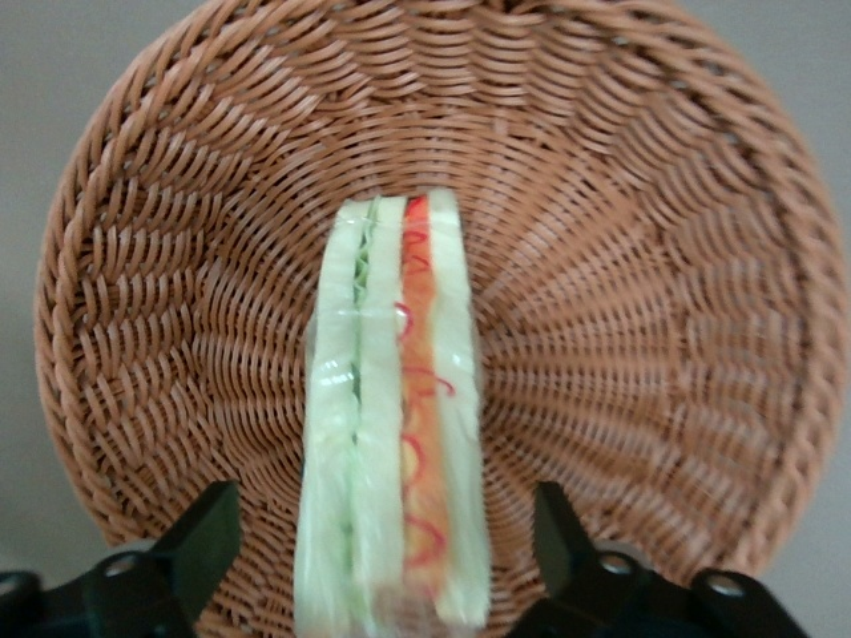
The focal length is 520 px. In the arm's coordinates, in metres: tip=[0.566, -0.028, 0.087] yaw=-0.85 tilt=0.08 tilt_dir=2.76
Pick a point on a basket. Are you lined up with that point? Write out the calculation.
Basket: pixel (652, 235)
Where the gripper would land: (390, 490)
Error right in the picture ≈ 0.099 m
Error up in the picture ≈ 0.077 m
Picture right, in the arm's axes = (cos(yaw), sin(yaw)) = (cos(-0.85), sin(-0.85)) = (0.660, -0.751)
Picture up, in the arm's axes = (-sin(yaw), cos(yaw)) = (0.751, 0.660)
Move = error right × picture right + error up × picture up = 0.099 × (0.660, -0.751) + 0.077 × (0.751, 0.660) = (0.123, -0.024) m
Target = tip + move = (0.566, -0.028) + (0.123, -0.024) = (0.689, -0.052) m
Distance to move = √(0.123² + (-0.024)²) = 0.125 m
Lined up (within 0.02 m)? 0.125 ≥ 0.02, so no
